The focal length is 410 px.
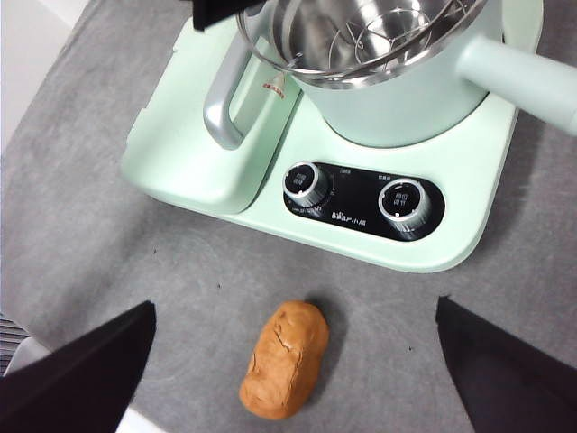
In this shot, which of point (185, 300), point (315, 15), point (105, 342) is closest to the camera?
point (105, 342)

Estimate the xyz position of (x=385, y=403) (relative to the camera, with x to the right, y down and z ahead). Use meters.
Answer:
(0.068, 0.142, 0.308)

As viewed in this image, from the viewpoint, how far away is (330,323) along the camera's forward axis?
13.82 inches

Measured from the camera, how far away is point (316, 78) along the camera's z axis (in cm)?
26.8

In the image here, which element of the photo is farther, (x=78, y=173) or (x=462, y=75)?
(x=78, y=173)

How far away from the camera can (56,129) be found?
2.257 ft

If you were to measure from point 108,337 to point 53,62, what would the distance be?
0.873 m

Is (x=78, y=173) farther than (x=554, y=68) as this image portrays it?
Yes

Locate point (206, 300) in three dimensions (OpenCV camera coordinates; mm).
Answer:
(-93, 88, 419)

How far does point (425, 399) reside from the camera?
0.297 meters

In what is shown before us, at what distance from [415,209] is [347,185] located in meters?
0.066

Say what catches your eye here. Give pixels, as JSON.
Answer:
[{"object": "steel rack", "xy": [378, 27]}]

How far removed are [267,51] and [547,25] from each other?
24.9 centimetres

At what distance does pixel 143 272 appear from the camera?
1.555ft

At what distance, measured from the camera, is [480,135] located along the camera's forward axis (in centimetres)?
29.3

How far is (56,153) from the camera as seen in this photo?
66.0 cm

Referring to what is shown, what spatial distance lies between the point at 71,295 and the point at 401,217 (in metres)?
0.441

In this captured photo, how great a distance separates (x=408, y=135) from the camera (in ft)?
0.995
